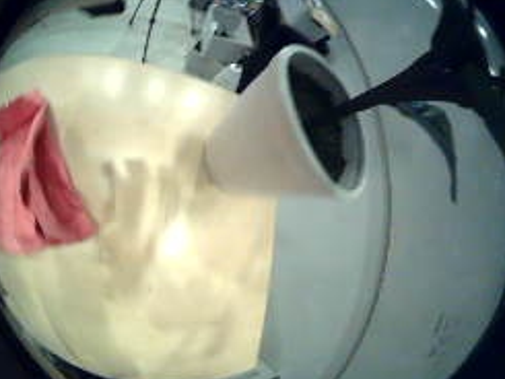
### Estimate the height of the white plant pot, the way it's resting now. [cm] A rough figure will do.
21

